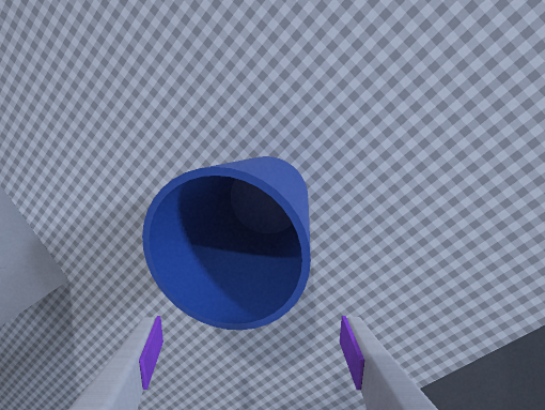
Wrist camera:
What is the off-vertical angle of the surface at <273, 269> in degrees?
7
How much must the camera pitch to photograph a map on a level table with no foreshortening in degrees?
20
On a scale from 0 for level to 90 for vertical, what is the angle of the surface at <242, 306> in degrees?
83
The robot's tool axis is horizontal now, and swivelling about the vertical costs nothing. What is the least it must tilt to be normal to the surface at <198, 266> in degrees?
7
